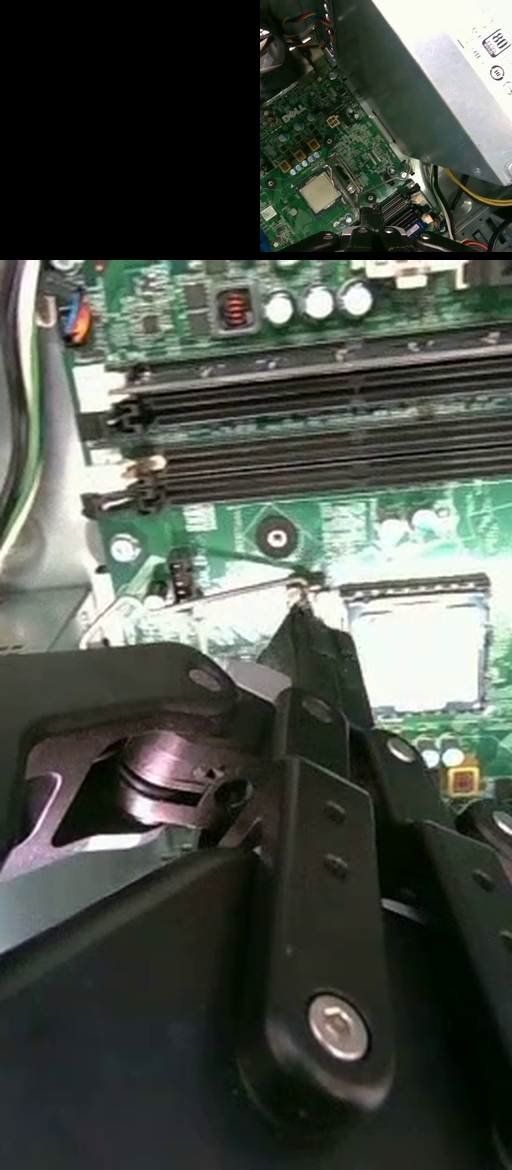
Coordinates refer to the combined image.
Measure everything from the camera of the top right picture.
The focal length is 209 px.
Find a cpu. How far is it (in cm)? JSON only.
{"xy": [319, 192], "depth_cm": 21.5}
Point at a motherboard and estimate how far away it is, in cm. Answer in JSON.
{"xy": [270, 157], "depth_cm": 21.8}
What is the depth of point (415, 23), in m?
0.09
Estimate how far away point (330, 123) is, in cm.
21.4
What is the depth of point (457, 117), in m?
0.09
